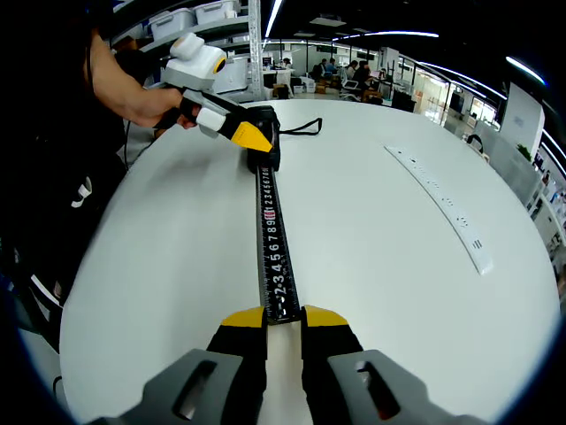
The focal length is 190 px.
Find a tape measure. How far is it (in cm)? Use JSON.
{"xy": [278, 288], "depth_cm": 12.3}
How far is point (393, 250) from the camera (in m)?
0.165
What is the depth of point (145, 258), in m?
0.160
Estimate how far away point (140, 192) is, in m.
0.244
